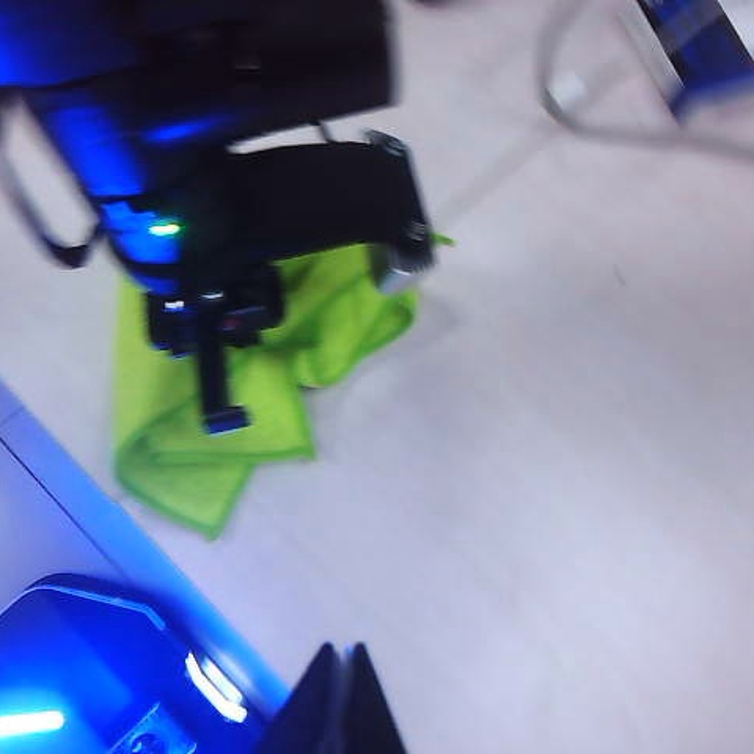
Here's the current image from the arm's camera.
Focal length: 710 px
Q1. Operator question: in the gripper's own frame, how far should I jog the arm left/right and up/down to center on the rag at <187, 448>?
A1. 4.2 in left and 5.4 in down.

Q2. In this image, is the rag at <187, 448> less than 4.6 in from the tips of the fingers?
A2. Nope.

